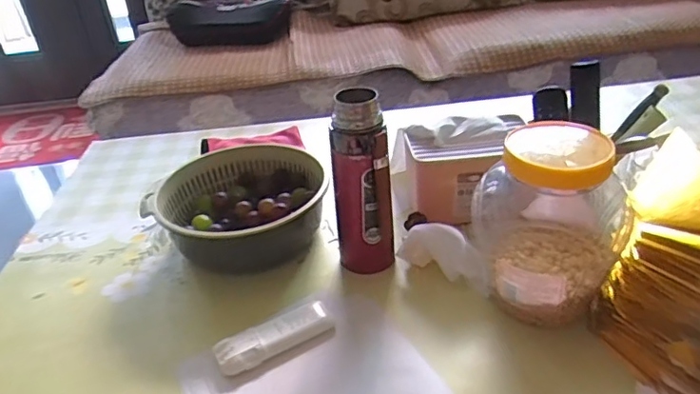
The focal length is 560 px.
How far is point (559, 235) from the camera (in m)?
0.507
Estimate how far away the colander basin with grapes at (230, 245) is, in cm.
74.5
